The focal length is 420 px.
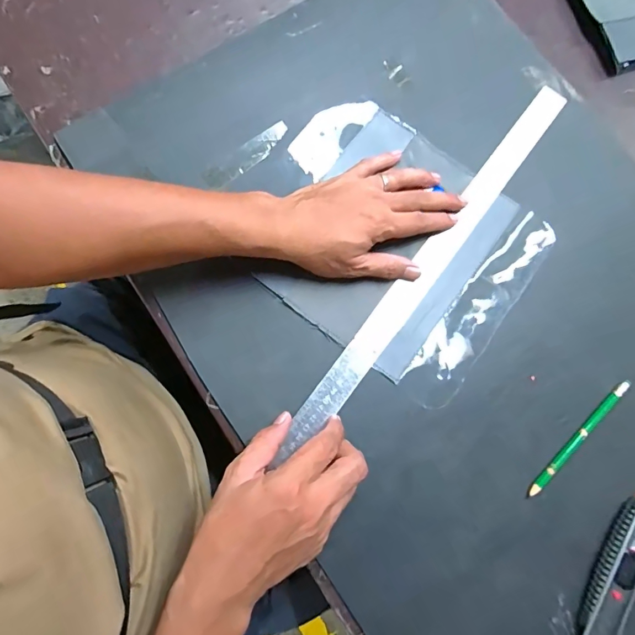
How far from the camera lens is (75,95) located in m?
0.441

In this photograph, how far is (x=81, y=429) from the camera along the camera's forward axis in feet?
1.015

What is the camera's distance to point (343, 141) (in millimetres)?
429

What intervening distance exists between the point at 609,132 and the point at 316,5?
1.125 ft

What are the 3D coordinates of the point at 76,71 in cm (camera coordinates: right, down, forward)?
(-25.4, -25.9, 44.4)

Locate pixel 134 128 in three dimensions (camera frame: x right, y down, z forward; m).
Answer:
(-0.179, -0.185, 0.414)

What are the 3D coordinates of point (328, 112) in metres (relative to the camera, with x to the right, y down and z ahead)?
(0.012, -0.212, 0.435)

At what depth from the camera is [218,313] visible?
15.47 inches

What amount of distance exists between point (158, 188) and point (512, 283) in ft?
1.077

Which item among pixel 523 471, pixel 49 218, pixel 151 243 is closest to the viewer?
pixel 49 218

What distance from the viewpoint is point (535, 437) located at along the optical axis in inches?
14.66

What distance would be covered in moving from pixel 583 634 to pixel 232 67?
598 millimetres

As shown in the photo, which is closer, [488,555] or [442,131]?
[488,555]

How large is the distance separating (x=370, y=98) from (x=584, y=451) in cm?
39.9

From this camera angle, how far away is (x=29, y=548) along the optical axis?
0.236 m

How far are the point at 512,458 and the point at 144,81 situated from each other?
513mm

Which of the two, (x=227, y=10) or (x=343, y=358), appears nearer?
(x=343, y=358)

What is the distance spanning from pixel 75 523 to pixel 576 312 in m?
0.443

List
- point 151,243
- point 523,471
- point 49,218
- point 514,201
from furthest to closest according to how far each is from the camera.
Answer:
point 514,201, point 523,471, point 151,243, point 49,218

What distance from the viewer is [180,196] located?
0.330m

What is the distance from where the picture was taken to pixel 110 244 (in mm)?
314

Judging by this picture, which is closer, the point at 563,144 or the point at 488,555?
the point at 488,555

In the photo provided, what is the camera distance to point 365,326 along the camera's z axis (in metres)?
0.388
